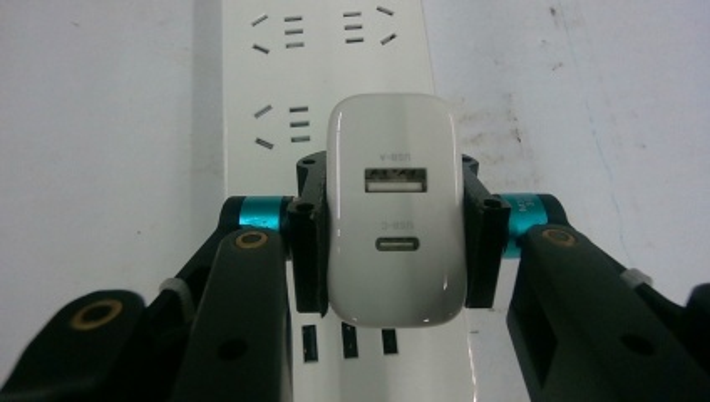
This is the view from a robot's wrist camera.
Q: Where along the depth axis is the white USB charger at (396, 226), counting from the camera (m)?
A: 0.09
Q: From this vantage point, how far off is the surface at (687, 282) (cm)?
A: 16
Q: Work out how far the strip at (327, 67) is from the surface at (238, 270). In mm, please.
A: 108
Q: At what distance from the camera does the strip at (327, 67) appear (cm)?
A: 15
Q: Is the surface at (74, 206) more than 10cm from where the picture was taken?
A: yes
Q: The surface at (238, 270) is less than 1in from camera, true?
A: no
